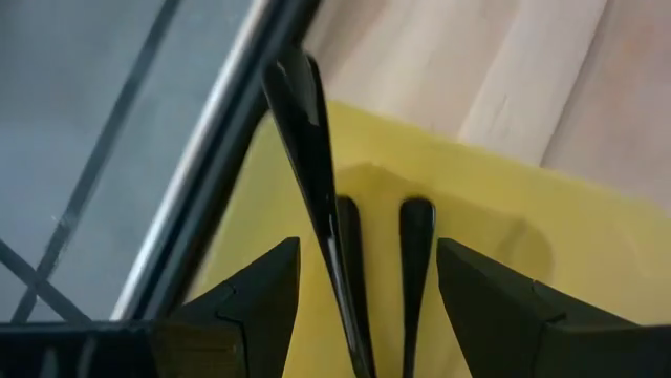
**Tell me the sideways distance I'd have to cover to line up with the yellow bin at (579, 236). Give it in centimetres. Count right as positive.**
9.3

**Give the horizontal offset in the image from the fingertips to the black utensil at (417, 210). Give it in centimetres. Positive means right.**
2.6

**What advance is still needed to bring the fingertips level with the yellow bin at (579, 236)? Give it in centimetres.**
3.3

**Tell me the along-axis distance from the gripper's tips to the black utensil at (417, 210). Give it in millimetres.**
49

